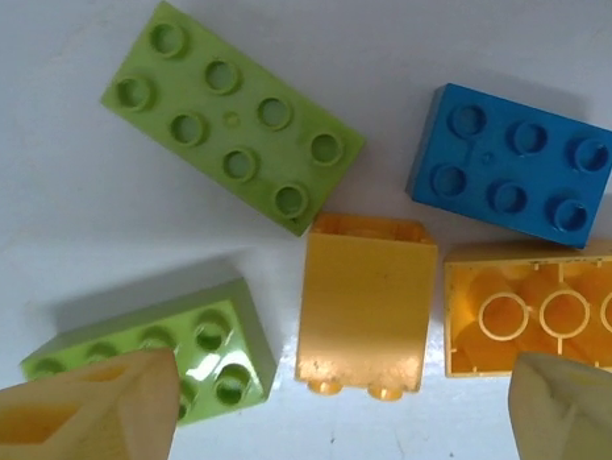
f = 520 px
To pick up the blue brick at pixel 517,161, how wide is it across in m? Roughly 0.032 metres.
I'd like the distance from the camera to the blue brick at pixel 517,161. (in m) Roughly 0.133 metres.
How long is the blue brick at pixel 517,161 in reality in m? Roughly 0.050 metres.
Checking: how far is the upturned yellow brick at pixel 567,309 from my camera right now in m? Roughly 0.136 metres.
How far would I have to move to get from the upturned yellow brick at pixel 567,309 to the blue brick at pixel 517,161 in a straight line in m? Roughly 0.042 metres.
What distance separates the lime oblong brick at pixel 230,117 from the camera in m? Roughly 0.133 metres.
